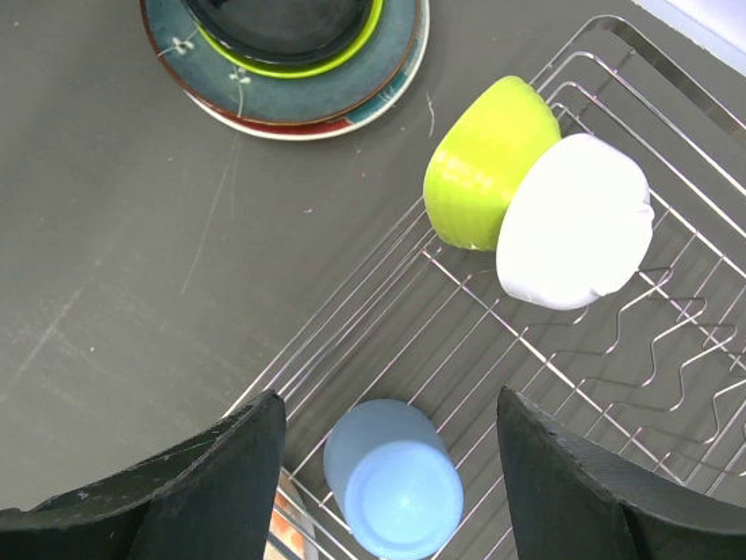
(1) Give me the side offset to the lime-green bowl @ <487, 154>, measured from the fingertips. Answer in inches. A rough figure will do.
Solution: Looks like 2 inches to the right.
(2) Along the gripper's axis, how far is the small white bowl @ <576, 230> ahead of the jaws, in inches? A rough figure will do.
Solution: Approximately 6 inches.
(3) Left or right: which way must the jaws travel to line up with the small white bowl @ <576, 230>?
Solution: That's right.
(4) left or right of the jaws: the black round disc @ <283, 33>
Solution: I'd say left.
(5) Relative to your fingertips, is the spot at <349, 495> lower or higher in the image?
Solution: In the image, the spot at <349, 495> appears lower than the fingertips.
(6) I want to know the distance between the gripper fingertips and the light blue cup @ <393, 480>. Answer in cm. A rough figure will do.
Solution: Around 13 centimeters, I'd say.
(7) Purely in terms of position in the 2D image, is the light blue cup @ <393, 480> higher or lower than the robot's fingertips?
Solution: In the 2D image, the light blue cup @ <393, 480> appears lower than the robot's fingertips.
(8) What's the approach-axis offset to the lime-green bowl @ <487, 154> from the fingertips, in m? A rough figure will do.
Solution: Roughly 0.19 meters ahead of the tips.
